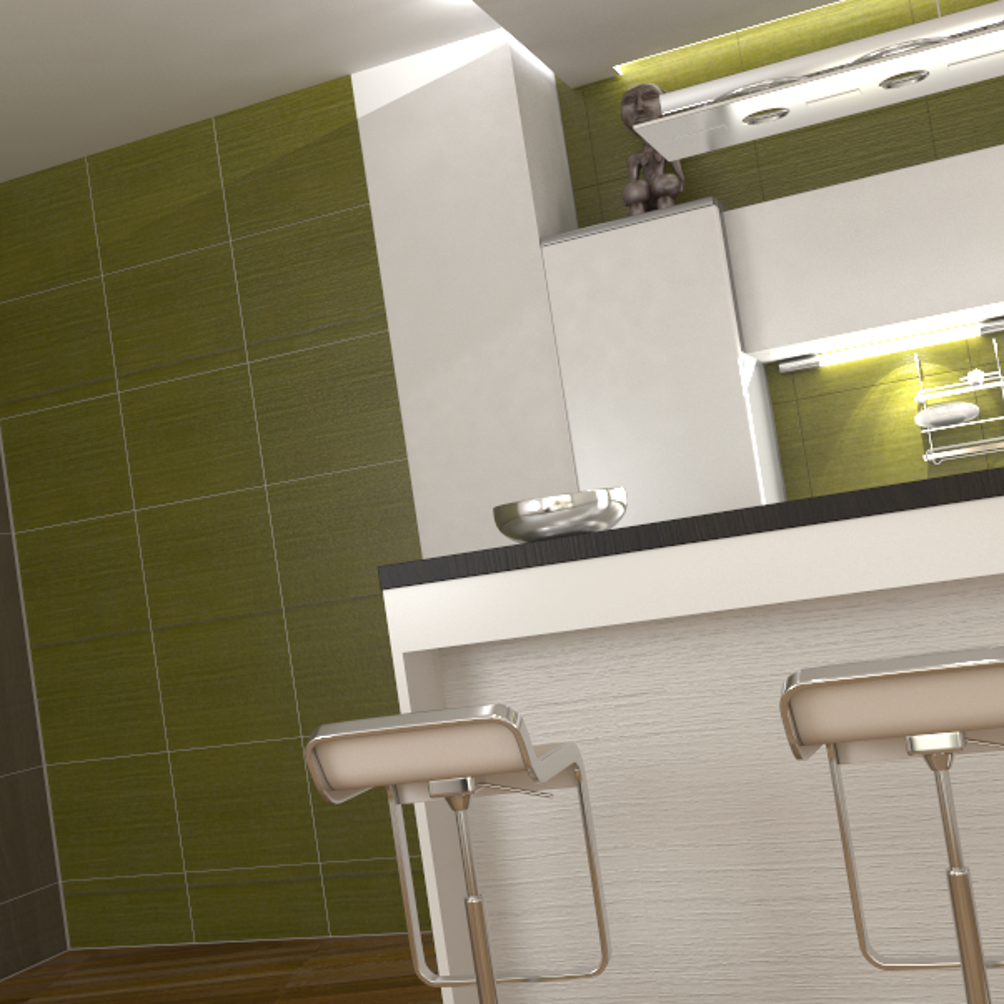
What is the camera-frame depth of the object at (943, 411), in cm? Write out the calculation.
Opposite edges: (915, 416), (979, 410)
True size parallel to the image plane ≈ 19.0 cm
Apparent size = √((979 − 915)² + (416 − 410)²) = 64 px
Focal length ≈ 1480 px
Depth = focal length × true size ÷ apparent size = 1480 × 19.0 ÷ 64 = 439.4 cm
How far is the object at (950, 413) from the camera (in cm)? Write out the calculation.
Opposite edges: (914, 418), (979, 409)
True size parallel to the image plane ≈ 19.3 cm
Apparent size = √((979 − 914)² + (418 − 409)²) = 66 px
Depth = focal length × true size ÷ apparent size = 1480 × 19.3 ÷ 66 = 432.8 cm
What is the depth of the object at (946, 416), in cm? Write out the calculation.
Opposite edges: (915, 420), (979, 409)
True size parallel to the image plane ≈ 19.3 cm
Apparent size = √((979 − 915)² + (420 − 409)²) = 65 px
Depth = focal length × true size ÷ apparent size = 1480 × 19.3 ÷ 65 = 439.4 cm
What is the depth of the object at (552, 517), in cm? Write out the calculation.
Opposite edges: (496, 524), (626, 505)
True size parallel to the image plane ≈ 30.7 cm
Apparent size = √((626 − 496)² + (524 − 505)²) = 131 px
Depth = focal length × true size ÷ apparent size = 1480 × 30.7 ÷ 131 = 346.8 cm
